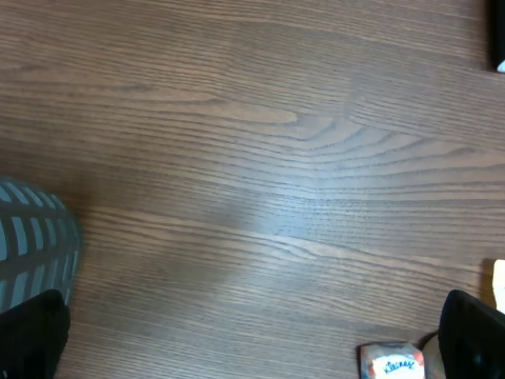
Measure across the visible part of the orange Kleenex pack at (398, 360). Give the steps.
Physical span ≈ 5.8 cm
Endpoints: (358, 360), (424, 360)
Span in pixels = 424 - 358 = 66 px
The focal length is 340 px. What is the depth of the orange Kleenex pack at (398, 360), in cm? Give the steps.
Depth = focal length × physical span / span in pixels = 340 × 5.8 / 66 = 29.9 cm
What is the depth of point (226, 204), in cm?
33.5
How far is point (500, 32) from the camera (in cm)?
34.4
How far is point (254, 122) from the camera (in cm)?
34.0
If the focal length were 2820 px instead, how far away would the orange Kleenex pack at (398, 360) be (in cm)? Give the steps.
Depth = focal length × physical span / span in pixels = 2820 × 5.8 / 66 = 247.8 cm
